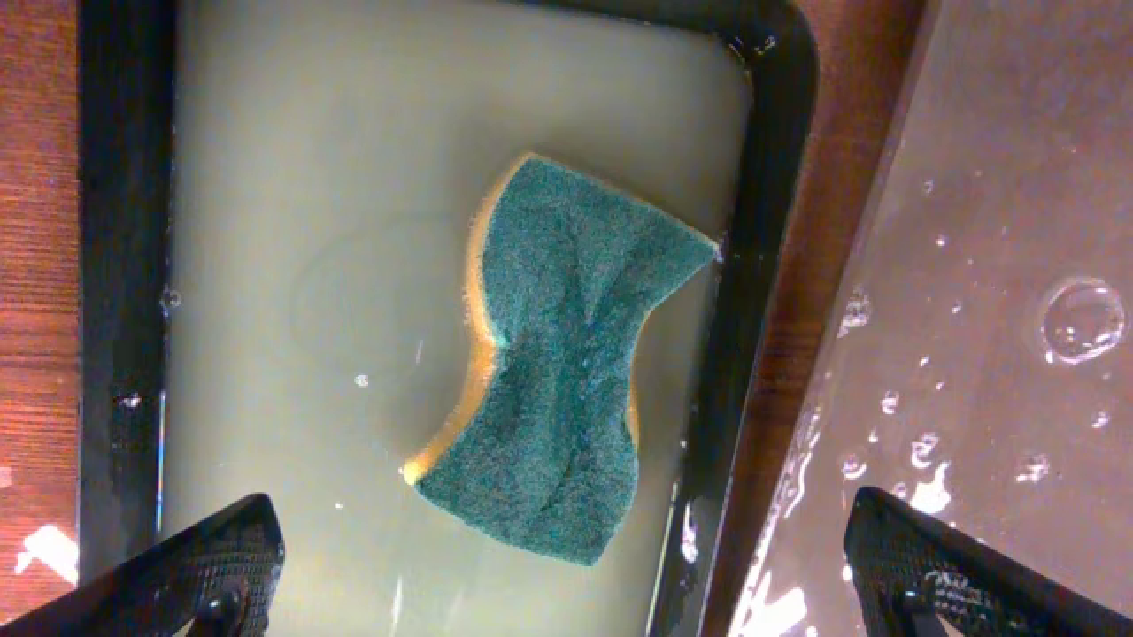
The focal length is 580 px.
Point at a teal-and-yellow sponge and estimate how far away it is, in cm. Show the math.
Location: (567, 354)
Edge pixels: (494, 537), (612, 187)
Size in pixels = √((612 - 494)² + (537 - 187)²) = 369 px
Actual size ≈ 11.5 cm
Depth = focal length · actual size / size in pixels = 580 · 11.5 / 369 = 18.1 cm
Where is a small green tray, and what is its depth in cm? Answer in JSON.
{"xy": [107, 266], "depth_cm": 15.6}
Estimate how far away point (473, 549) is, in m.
0.21
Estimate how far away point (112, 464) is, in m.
0.17
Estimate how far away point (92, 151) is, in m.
0.15
